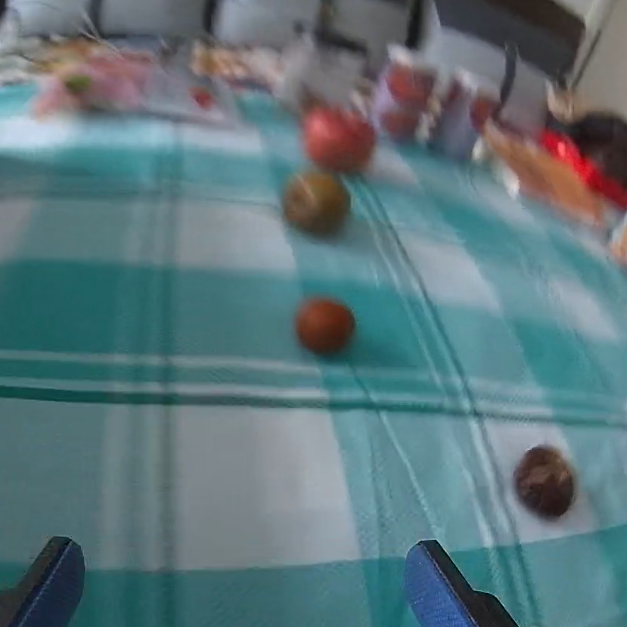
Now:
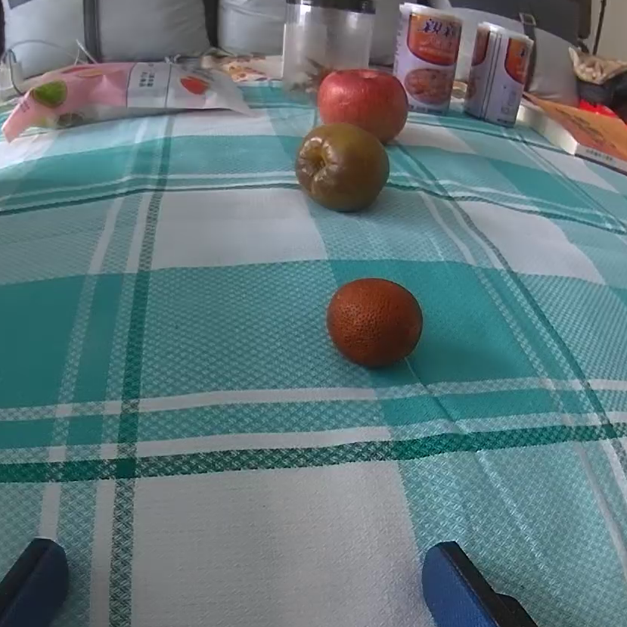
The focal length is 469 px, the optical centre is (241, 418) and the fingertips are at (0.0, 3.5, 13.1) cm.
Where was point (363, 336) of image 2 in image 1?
[315, 335]
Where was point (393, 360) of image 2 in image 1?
[333, 350]
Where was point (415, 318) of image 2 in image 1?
[351, 327]
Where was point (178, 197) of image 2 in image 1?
[189, 204]
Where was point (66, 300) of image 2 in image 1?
[107, 281]
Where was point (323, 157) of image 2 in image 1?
[303, 196]
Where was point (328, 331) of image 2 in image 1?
[293, 328]
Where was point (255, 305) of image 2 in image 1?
[244, 302]
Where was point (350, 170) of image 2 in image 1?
[321, 210]
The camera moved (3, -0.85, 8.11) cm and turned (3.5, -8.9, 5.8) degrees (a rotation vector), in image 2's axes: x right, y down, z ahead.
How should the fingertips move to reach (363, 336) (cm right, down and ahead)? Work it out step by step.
Same point in image 1: (315, 335)
Lens distortion: small
With the camera's turn undone = (315, 335) rotated by (-3.5, 8.9, -5.8) degrees = (383, 351)
Shift in x = 383 − 363 = 20 px
Pixels from centre = 383 − 241 = 142 px
Depth = (focal length × move right − pixels from centre × move ahead) / shift = (469 × 3 − 142 × 8.11) / 20 = (1407 − 1151.62) / 20 = 255.38 / 20 = 12.8 cm
Right of the camera ≈ 3.4 cm
Down from the camera ≈ -2.4 cm
From the fingertips = (right, down, depth) − fingertips = (3.4, -2.4, 12.8) − (0.0, 3.5, 13.1) = (3.4, -5.9, -0.3) cm
Is that point where the fingertips would close? no
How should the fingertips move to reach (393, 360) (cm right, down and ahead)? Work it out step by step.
Same point in image 1: (333, 350)
Lens distortion: too large to triangulate
Estimated depth ≈ 14.4 cm
Right of the camera ≈ 4.9 cm
Down from the camera ≈ -1.9 cm
From the fingertips = (right, down, depth) − fingertips = (4.9, -1.9, 14.4) − (0.0, 3.5, 13.1) = (4.9, -5.4, 1.3) cm
Is that point where the fingertips would close? no
